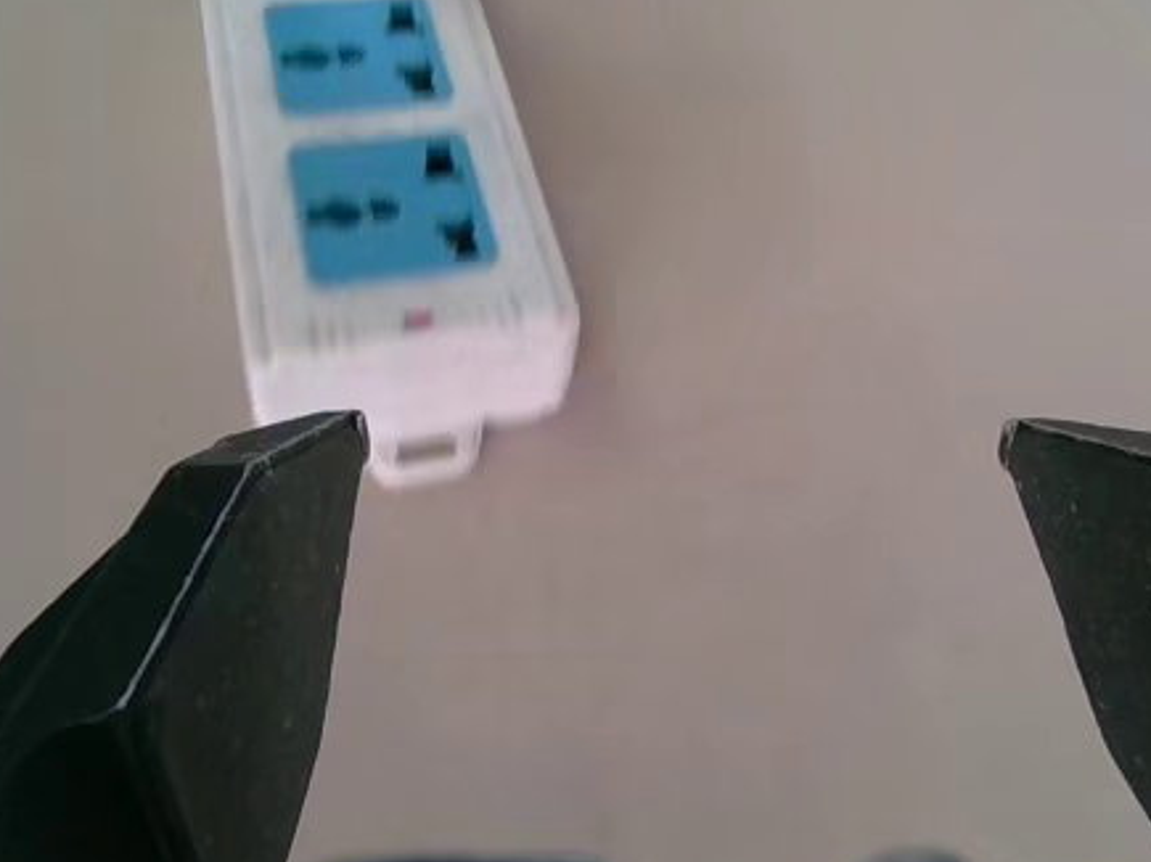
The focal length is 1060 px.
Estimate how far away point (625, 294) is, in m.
0.24
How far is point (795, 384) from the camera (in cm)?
23.0
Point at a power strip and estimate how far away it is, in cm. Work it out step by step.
Location: (400, 281)
Edge pixels: (221, 145), (512, 107)
Size in the image = √((512 − 221)² + (145 − 107)²) = 293 px
True size ≈ 5.6 cm
Depth = focal length × true size ÷ size in the image = 1060 × 5.6 ÷ 293 = 20.3 cm
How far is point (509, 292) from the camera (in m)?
0.19
